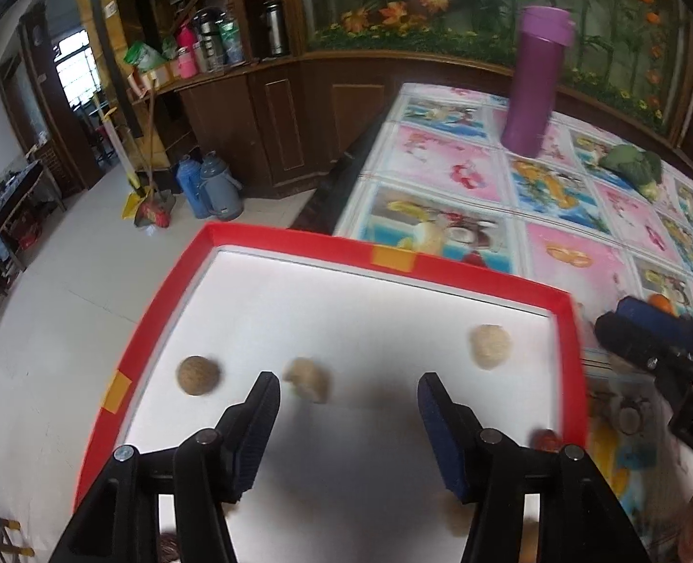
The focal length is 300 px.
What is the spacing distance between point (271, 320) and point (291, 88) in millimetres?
1321

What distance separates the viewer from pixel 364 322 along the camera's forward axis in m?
0.180

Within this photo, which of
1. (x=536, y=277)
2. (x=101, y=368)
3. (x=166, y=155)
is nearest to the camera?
(x=536, y=277)

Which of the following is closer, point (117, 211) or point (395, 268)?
point (395, 268)

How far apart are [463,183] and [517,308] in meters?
0.158

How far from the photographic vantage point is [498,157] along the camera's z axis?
12.76 inches

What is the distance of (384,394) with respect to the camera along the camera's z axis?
153 mm

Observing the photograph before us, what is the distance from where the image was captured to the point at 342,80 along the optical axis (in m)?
1.086

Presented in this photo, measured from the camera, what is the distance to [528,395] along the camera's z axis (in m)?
0.147

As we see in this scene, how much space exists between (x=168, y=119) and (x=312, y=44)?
1.035 metres

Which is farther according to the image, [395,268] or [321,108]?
[321,108]

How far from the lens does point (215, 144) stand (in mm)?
1345

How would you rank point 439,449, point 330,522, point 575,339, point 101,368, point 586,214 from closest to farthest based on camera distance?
point 439,449 < point 330,522 < point 575,339 < point 586,214 < point 101,368

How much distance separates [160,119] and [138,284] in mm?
1008

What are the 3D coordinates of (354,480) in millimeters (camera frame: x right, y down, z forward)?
(4, 97, 124)

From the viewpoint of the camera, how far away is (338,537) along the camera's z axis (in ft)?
0.346

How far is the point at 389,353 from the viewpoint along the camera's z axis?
0.167 metres

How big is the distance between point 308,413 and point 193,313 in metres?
0.104

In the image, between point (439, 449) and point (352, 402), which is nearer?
point (439, 449)

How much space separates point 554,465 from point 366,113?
139.3 cm

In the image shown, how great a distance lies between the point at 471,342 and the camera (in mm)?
170

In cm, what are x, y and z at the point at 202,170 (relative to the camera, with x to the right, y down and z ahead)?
(-70.8, -55.7, 128.6)

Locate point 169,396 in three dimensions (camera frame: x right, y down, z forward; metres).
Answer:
(-0.108, 0.068, 0.149)
